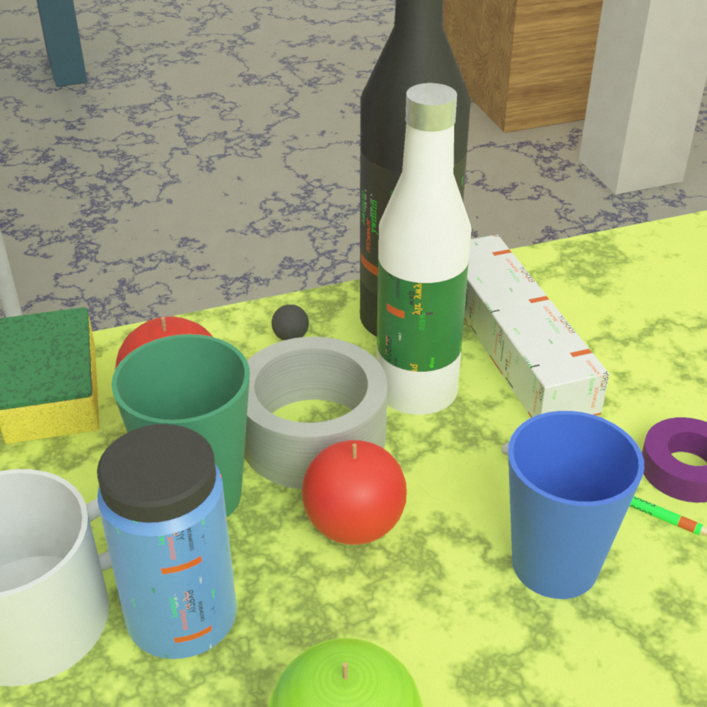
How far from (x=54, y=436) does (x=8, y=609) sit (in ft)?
0.68

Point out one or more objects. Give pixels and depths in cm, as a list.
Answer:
- cup [570,470]: 62.0 cm
- mug [58,599]: 54.3 cm

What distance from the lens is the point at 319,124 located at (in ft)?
9.44

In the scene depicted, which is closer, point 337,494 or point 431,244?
point 337,494

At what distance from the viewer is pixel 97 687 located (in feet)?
1.86

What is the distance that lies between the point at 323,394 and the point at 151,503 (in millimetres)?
261

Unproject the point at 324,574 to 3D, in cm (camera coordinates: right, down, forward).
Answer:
(-1.7, 13.4, 62.6)

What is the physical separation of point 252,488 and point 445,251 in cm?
20.0

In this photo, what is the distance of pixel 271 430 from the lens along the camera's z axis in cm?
65.5

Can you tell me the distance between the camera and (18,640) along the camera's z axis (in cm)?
54.3

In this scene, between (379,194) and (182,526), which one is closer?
(182,526)

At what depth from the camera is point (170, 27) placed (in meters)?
3.41

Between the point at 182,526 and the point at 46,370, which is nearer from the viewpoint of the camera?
the point at 182,526

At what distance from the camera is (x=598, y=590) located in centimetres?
61.6

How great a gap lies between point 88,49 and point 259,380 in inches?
112.57

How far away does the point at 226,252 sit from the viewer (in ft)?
7.80

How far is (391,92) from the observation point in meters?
0.68

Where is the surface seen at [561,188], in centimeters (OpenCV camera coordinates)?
(52.3, -41.6, 260.2)
